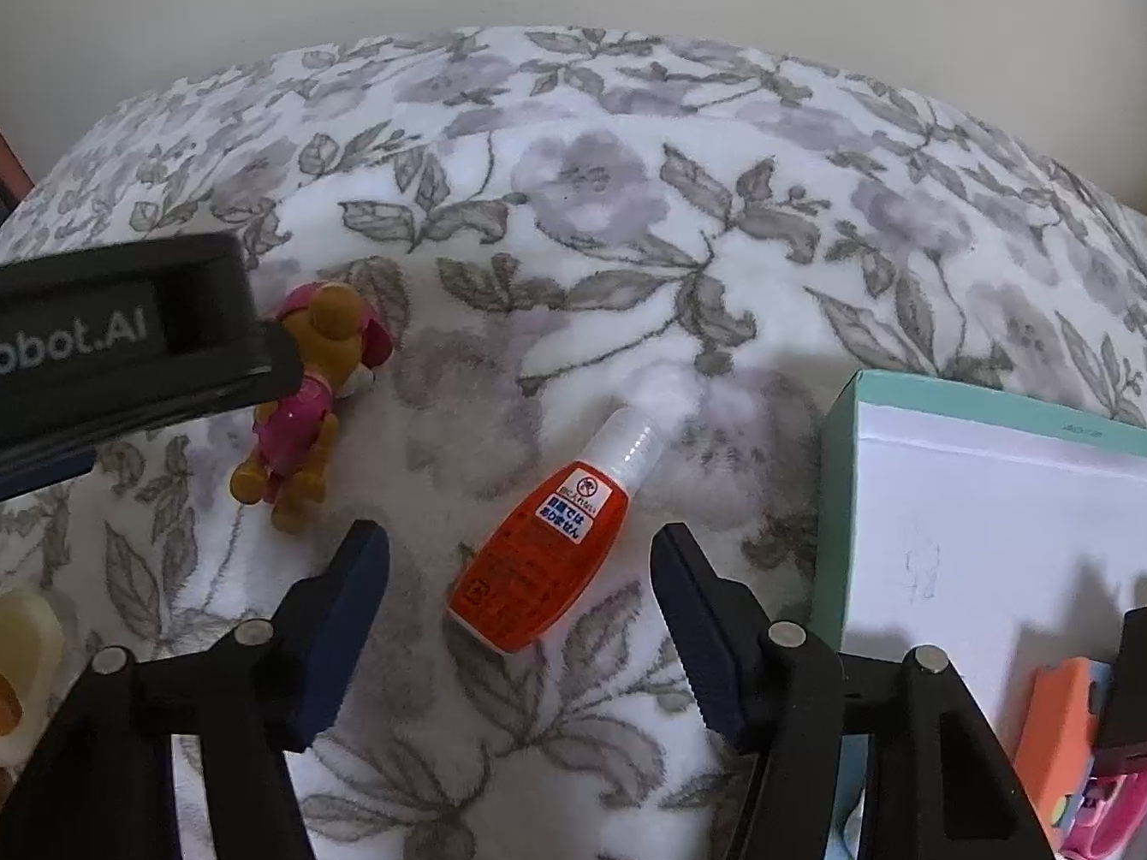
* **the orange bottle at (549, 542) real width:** 2.6 centimetres
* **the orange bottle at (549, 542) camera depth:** 12.6 centimetres
